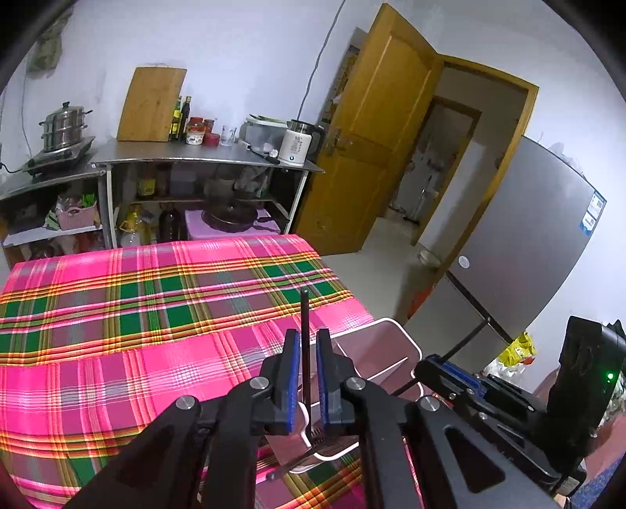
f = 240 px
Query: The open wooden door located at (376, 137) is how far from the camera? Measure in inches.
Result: I'd say 55.5 in.
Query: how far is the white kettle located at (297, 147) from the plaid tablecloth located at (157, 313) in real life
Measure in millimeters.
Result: Approximately 1068 mm.
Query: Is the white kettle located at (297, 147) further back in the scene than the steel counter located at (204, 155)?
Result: yep
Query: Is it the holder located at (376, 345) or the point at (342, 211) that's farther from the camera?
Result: The point at (342, 211) sits farther back.
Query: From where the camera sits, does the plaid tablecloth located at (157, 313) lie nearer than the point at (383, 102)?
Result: yep
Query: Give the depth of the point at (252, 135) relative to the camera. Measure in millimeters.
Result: I'd say 1208 mm.
